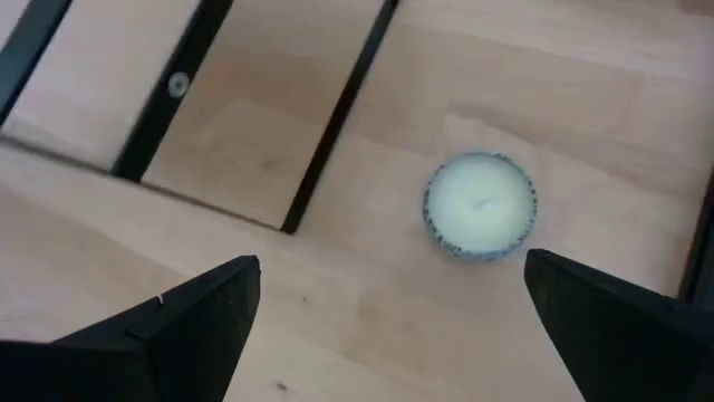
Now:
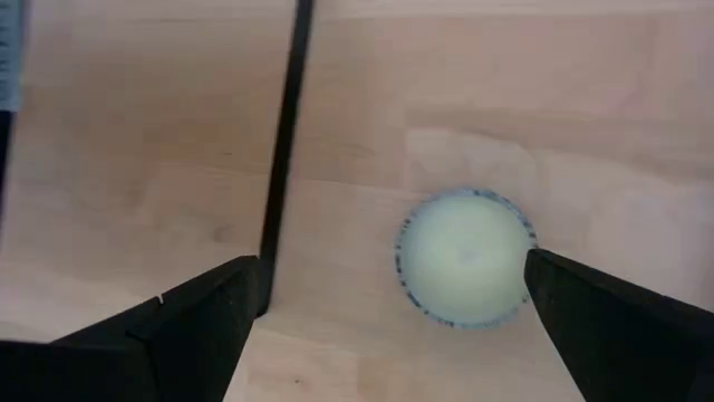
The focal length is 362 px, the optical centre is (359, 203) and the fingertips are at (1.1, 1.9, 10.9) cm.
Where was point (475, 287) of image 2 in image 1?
[484, 226]
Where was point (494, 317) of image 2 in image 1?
[496, 249]
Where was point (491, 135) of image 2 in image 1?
[510, 131]
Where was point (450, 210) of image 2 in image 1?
[475, 165]
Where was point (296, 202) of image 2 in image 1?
[343, 150]
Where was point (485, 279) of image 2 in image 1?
[495, 221]
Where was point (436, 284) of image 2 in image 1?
[452, 221]
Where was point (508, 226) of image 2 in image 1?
[517, 184]
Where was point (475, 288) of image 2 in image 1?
[484, 226]
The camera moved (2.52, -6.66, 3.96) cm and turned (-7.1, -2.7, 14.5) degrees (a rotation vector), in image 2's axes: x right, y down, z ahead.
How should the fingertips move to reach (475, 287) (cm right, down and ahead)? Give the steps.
Same point in image 1: (484, 226)
Lens distortion: small
Corrected for the turn = (484, 226) rotated by (7.1, 2.7, -14.5) degrees = (500, 147)
Disparity in y = 147 - 287 = -140 px
Pixels from centre = 147 - 203 = -56 px
Depth = (focal length * move down - pixels from centre * move ahead) / disparity = (362 * (-6.66) - (-56) * 3.96) / (-140) = (-2410.92 - (-221.76)) / (-140) = -2189.16 / (-140) = 15.6 cm
Right of the camera = (x - centre x) * depth / focal length = (475 - 359) * 15.6 / 362 = 5.0 cm
Down from the camera = (y - centre y) * depth / focal length = (287 - 203) * 15.6 / 362 = 3.6 cm
Offset = (right, down, depth) - fingertips = (5.0, 3.6, 15.6) - (1.1, 1.9, 10.9) = (3.9, 1.7, 4.7) cm
Between the fingers? no
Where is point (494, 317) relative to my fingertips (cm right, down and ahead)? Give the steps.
Same point in image 1: (496, 249)
Lens distortion: small
Corrected for the turn = (496, 249) rotated by (7.1, 2.7, -14.5) degrees = (517, 166)
Disparity in y = 166 - 317 = -151 px
Pixels from centre = 166 - 203 = -37 px
Depth = (focal length * move down - pixels from centre * move ahead) / disparity = (362 * (-6.66) - (-37) * 3.96) / (-151) = (-2410.92 - (-146.52)) / (-151) = -2264.4 / (-151) = 15.0 cm
Right of the camera = (x - centre x) * depth / focal length = (494 - 359) * 15.0 / 362 = 5.6 cm
Down from the camera = (y - centre y) * depth / focal length = (317 - 203) * 15.0 / 362 = 4.7 cm
Offset = (right, down, depth) - fingertips = (5.6, 4.7, 15.0) - (1.1, 1.9, 10.9) = (4.5, 2.8, 4.1) cm
Between the fingers? no
